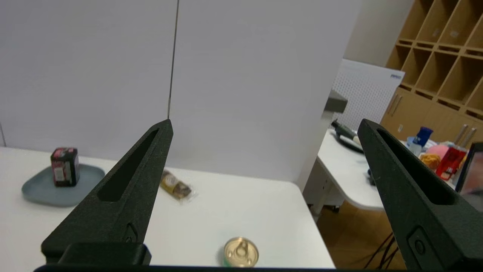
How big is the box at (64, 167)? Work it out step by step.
Physical size: about 8.7 cm
Opposite edges: (63, 147), (66, 186)
Apparent size = sqrt((66 - 63)^2 + (186 - 147)^2) = 39 px
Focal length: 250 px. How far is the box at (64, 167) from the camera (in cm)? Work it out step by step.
Depth = focal length * physical size / apparent size = 250 * 8.7 / 39 = 55.8 cm
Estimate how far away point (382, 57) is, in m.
2.59
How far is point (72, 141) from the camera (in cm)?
64.7
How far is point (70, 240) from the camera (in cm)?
6.0
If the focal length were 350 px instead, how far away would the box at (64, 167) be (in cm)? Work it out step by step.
Depth = focal length * physical size / apparent size = 350 * 8.7 / 39 = 78.1 cm
